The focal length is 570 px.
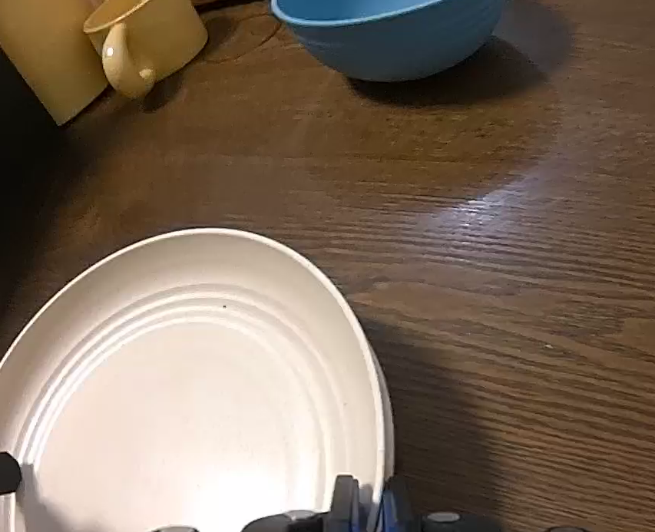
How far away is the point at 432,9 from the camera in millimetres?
272

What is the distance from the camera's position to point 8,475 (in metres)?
0.19

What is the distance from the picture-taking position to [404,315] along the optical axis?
0.25m

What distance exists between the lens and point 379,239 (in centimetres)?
28.5

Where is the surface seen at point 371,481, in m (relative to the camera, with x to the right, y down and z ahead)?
(0.011, 0.056, 0.140)

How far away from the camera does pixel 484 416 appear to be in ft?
0.70

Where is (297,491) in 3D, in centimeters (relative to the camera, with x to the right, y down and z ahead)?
(-1.0, 6.7, 16.0)

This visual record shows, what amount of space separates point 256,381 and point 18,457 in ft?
0.38

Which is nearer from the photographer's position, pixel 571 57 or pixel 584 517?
pixel 584 517

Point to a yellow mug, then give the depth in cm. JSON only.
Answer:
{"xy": [143, 29], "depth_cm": 44.8}

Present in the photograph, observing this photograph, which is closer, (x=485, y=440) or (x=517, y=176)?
(x=485, y=440)

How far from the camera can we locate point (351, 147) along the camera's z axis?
0.34 metres

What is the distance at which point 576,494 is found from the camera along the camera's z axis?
0.18 meters

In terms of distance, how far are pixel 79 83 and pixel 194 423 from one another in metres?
0.44

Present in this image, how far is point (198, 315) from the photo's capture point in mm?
209

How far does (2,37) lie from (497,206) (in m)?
0.45

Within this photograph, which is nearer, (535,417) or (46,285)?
(535,417)

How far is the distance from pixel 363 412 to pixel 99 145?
402mm
